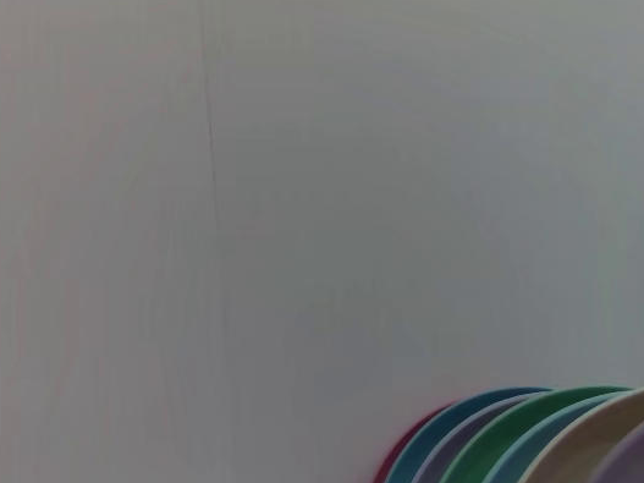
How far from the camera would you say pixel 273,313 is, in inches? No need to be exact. 15 in.
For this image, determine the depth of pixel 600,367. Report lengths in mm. 404 mm.
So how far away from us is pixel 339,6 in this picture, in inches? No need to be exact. 16 in.
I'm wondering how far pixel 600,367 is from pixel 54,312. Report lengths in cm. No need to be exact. 28 cm.
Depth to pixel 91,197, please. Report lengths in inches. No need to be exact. 15 in.
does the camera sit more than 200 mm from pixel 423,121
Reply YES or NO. YES.
